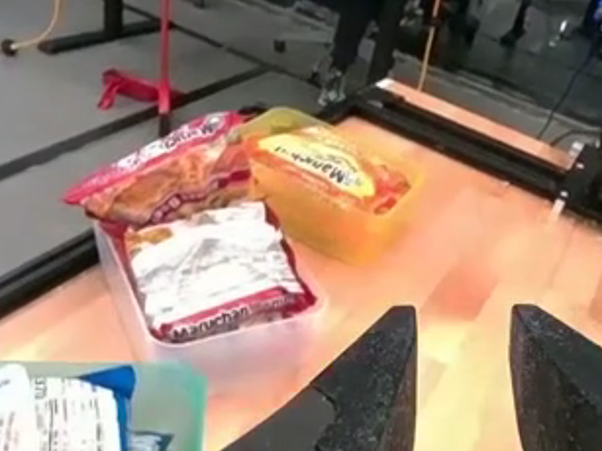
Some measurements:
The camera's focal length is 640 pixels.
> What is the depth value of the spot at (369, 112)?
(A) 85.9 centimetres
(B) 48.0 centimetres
(A) 85.9 centimetres
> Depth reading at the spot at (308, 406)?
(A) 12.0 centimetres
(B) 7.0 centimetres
(B) 7.0 centimetres
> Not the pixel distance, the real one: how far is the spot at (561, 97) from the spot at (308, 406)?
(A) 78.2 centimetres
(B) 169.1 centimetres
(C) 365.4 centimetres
(C) 365.4 centimetres
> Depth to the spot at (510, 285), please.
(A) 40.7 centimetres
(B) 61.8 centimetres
(B) 61.8 centimetres
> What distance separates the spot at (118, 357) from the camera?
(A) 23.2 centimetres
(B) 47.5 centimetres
(B) 47.5 centimetres
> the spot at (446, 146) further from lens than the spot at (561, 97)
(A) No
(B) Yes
(A) No
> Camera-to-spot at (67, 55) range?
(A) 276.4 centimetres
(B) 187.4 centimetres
(A) 276.4 centimetres
